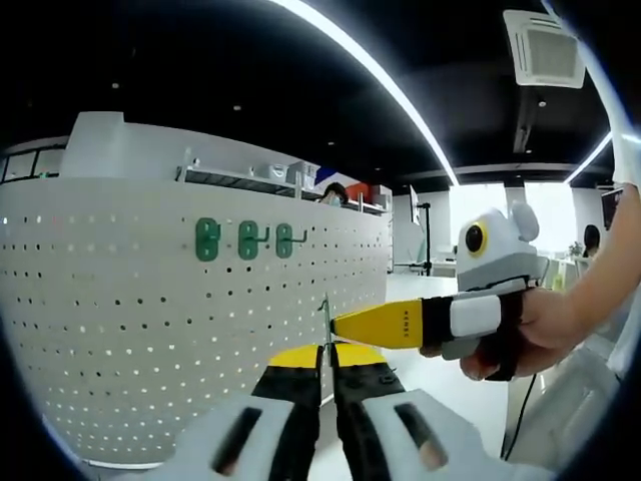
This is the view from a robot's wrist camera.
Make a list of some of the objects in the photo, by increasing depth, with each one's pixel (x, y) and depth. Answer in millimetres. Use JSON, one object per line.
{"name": "green pegboard hook", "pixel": [207, 231], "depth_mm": 196}
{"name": "green pegboard hook", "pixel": [248, 239], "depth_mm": 231}
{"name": "green pegboard hook", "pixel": [284, 237], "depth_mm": 271}
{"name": "black tripod stand", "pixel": [427, 264], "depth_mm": 1998}

